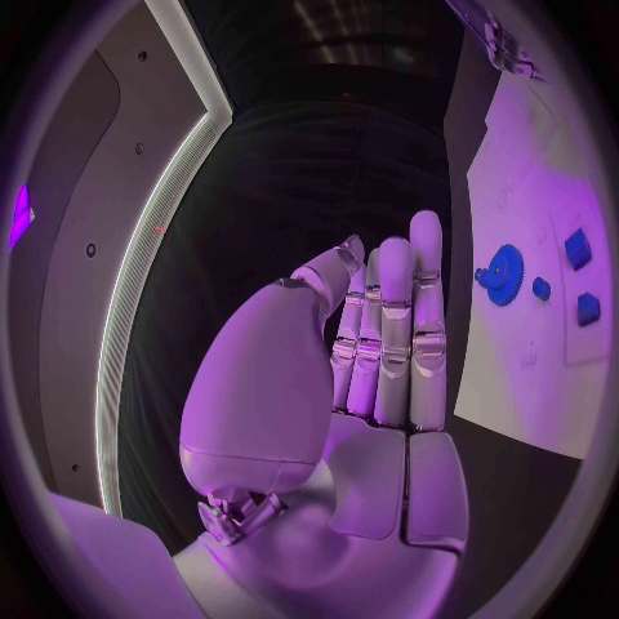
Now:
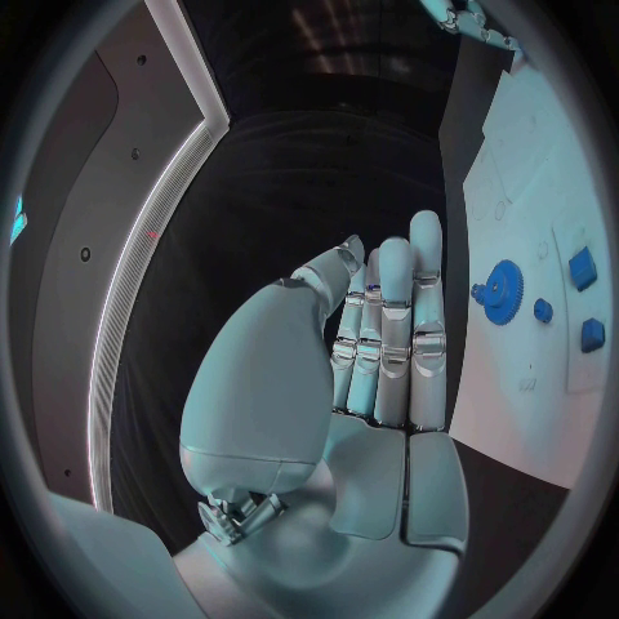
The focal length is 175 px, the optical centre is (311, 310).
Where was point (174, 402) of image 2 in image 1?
[182, 393]
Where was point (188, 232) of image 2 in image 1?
[194, 225]
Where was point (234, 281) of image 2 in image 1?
[240, 271]
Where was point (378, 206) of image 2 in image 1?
[383, 196]
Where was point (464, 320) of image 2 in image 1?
[468, 304]
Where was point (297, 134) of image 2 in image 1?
[301, 125]
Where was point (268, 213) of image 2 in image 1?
[274, 204]
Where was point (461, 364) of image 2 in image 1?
[465, 347]
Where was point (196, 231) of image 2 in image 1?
[201, 223]
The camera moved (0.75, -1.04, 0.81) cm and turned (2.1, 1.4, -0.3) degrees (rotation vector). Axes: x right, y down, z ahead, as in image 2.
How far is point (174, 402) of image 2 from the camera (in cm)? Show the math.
In image 1: (182, 393)
Lens distortion: too large to triangulate
Depth by eye: about 60.4 cm
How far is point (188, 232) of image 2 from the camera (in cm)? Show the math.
In image 1: (194, 225)
Lens distortion: too large to triangulate
Depth by eye: about 88.4 cm
